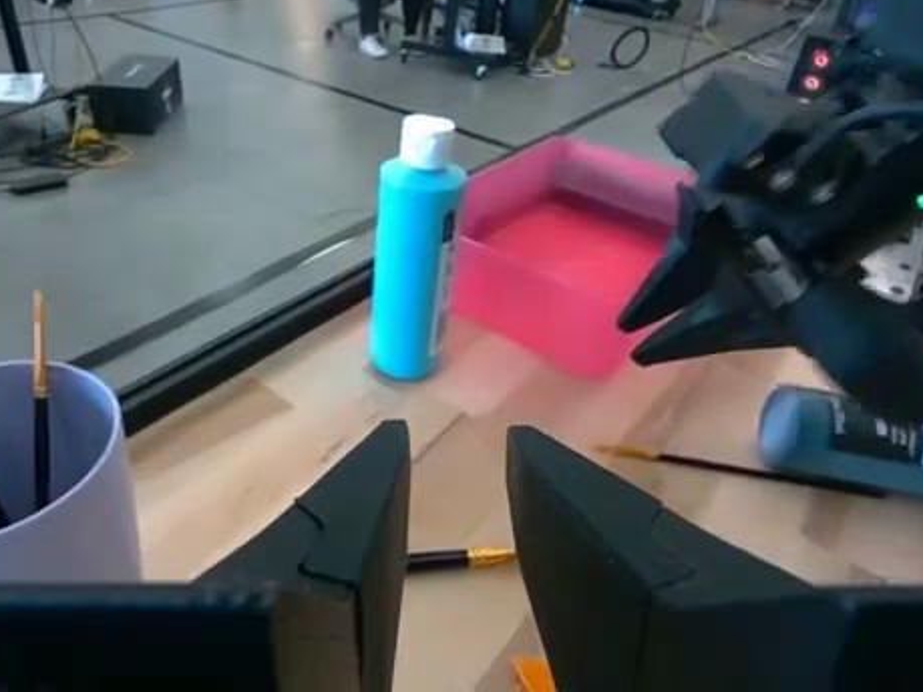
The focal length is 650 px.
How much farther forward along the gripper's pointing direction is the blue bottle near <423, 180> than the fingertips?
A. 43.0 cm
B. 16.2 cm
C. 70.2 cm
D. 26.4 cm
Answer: D. 26.4 cm
